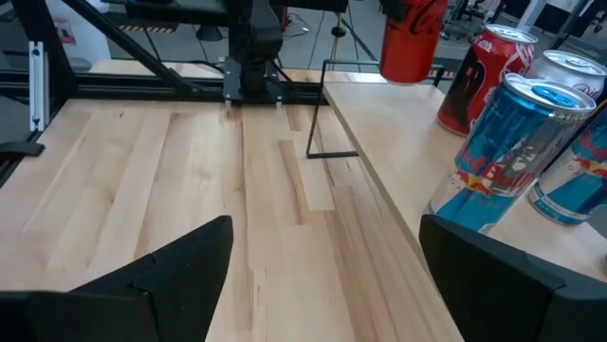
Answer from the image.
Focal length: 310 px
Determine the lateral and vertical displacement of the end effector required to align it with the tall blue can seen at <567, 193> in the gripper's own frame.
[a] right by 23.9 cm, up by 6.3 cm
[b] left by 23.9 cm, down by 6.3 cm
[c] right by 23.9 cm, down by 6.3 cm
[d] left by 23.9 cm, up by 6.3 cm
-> [c]
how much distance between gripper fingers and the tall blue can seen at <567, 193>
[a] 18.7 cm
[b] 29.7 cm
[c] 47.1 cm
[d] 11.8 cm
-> [b]
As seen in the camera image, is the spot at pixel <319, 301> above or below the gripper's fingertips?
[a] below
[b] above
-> [a]
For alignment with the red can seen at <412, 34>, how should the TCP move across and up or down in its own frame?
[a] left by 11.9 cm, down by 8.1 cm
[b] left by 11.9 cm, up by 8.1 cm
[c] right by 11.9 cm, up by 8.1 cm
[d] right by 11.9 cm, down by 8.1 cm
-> [c]
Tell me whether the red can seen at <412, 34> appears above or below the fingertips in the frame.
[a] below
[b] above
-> [b]
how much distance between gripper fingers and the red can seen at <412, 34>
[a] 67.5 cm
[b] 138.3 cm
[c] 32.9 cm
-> [c]
